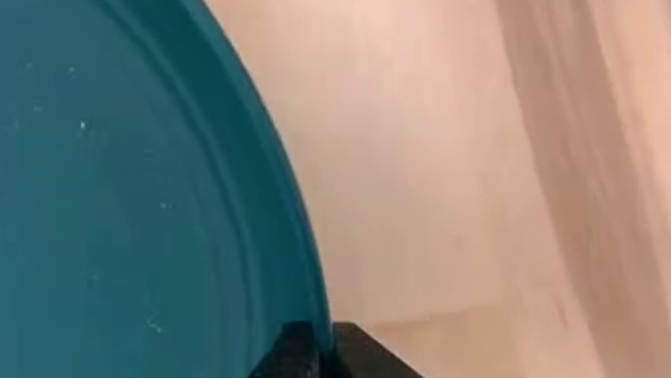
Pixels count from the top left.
Could you figure out which of the surface at (216,317) and the surface at (284,84) is farther away? Answer: Farther: the surface at (284,84)
Could you figure out which of the surface at (476,157) and the surface at (216,357) is farther away? Answer: Farther: the surface at (476,157)
Could you figure out which of the surface at (192,357) and the surface at (458,260) is farther away? Answer: Farther: the surface at (458,260)
distance from camera to the surface at (664,86)? Answer: It's 8.5 inches away.
What's the as-the-crow-flies distance from the surface at (216,357) to the surface at (192,357)? Answer: 0.2 inches
Distance of the surface at (284,84) relative to the surface at (664,86)? Answer: Looks like 4.9 inches.
